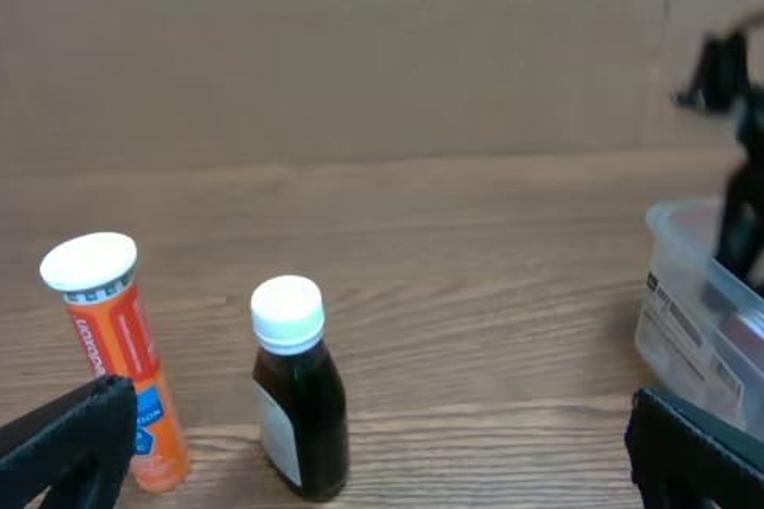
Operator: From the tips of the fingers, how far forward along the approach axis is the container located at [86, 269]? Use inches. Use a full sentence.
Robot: Along the tool axis, the container located at [86, 269] sits beyond the tool tip by 3.8 in.
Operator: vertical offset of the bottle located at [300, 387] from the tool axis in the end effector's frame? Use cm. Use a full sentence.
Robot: The up/down offset of the bottle located at [300, 387] from the tool axis, in gripper coordinates, is 8.7 cm down.
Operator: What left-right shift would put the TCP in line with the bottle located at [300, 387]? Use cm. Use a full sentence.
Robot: The arm's lateral step to align the jaws with the bottle located at [300, 387] is 3.4 cm to the left.
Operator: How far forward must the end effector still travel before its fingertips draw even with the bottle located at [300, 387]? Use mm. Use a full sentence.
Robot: Moving straight along its axis, the tool tip reaches the level of the bottle located at [300, 387] after 96 mm.
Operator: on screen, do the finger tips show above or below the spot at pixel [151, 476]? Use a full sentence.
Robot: In the photo, the finger tips are above the spot at pixel [151, 476].
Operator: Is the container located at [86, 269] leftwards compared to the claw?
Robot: yes
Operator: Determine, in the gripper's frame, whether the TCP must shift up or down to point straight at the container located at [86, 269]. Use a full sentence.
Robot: For pointing at the container located at [86, 269], the required vertical shift in the gripper frame is down.
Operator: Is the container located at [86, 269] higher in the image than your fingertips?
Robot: Yes.
